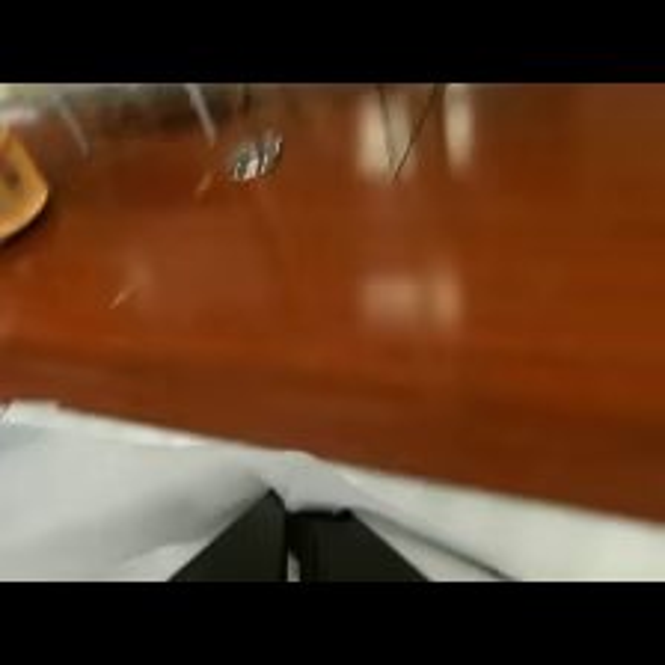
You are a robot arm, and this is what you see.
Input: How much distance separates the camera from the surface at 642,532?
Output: 65.5 cm
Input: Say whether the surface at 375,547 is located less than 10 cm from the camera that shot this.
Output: No
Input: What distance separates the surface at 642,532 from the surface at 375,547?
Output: 61.5 cm
